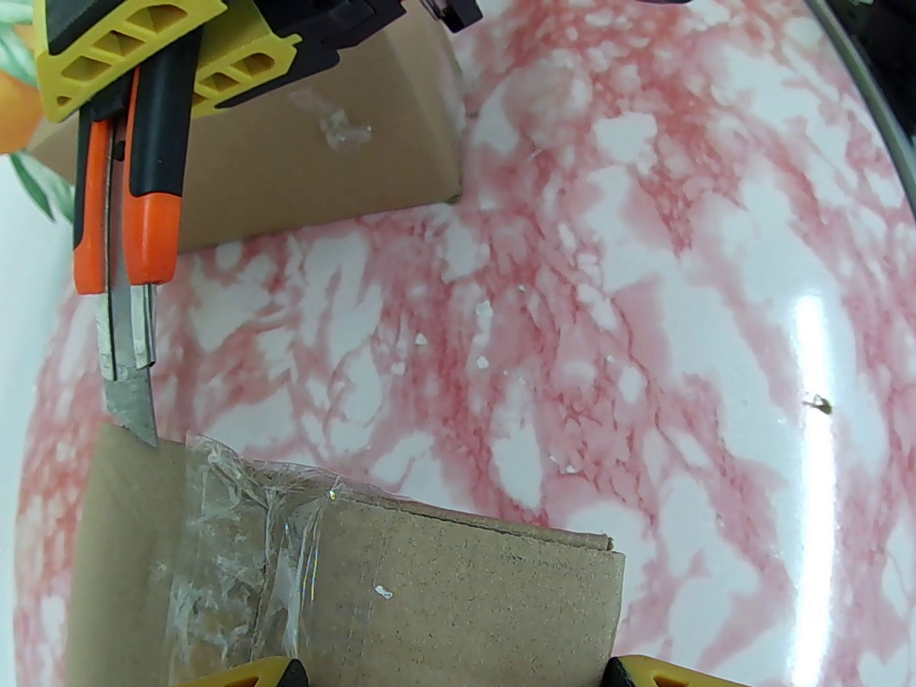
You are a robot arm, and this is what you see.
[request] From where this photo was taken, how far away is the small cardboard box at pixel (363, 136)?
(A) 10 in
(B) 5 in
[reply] A
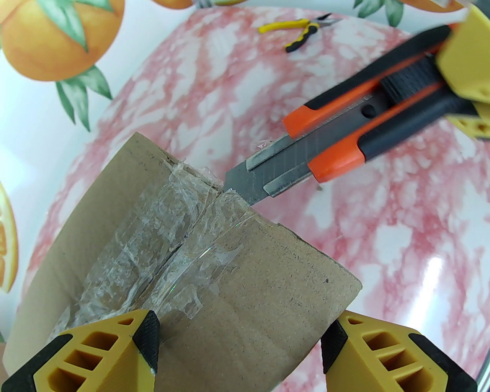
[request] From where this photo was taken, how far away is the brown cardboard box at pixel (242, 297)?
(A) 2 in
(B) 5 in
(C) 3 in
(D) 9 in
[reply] C
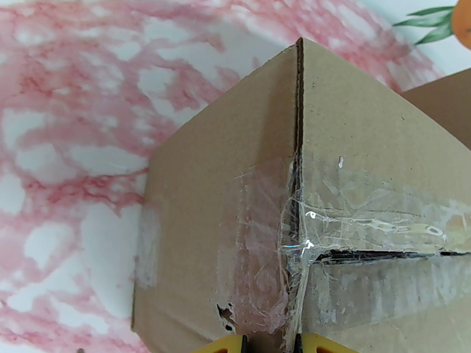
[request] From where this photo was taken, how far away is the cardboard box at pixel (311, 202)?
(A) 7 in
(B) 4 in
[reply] B
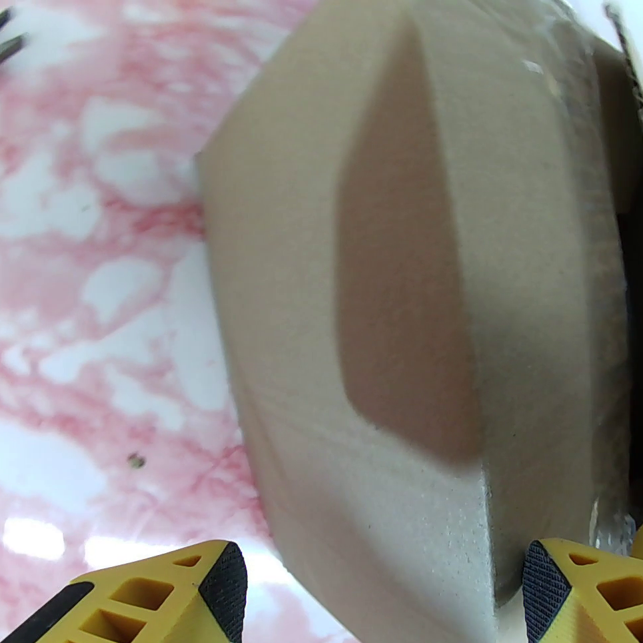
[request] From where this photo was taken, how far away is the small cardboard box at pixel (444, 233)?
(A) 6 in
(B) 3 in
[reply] B
